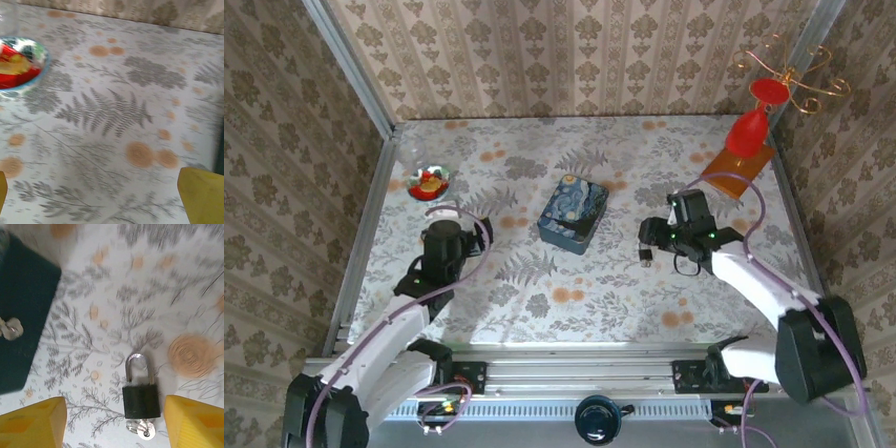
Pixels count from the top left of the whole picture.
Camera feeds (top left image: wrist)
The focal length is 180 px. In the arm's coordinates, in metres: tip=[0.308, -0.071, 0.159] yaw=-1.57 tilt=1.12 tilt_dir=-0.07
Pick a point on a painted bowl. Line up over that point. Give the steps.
Painted bowl: pixel (29, 50)
Going straight down, the gripper lands at: (76, 219)
Error right in the image ≈ -0.092 m
Error up in the image ≈ 0.245 m
Image right, in the arm's axes = (cos(yaw), sin(yaw)) = (cos(-1.57), sin(-1.57)) = (0.001, -1.000)
Image up, in the arm's axes = (-sin(yaw), cos(yaw)) = (1.000, 0.001)
Move = error right × image right + error up × image up = -0.092 × (0.001, -1.000) + 0.245 × (1.000, 0.001) = (0.245, 0.092) m
Goal = tip + move = (0.308, -0.071) + (0.245, 0.092) = (0.553, 0.021) m
Distance to move = √(0.245² + 0.092²) = 0.262 m
Lined up already (within 0.02 m)? 0.262 ≥ 0.02, so no
